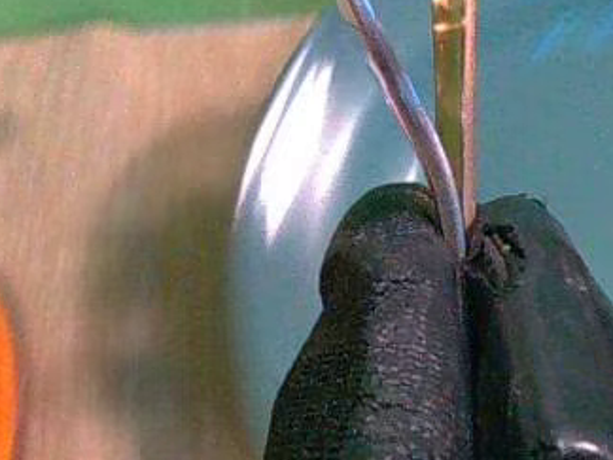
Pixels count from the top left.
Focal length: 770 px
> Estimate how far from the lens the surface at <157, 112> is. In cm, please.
Roughly 28.0 cm.
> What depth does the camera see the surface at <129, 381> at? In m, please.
Roughly 0.208 m.
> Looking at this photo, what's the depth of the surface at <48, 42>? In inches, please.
Roughly 11.7 in.
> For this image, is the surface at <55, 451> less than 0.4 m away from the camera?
Yes.
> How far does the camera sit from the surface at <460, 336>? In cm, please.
Roughly 7.1 cm.
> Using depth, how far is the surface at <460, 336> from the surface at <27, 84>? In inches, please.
Roughly 9.9 in.
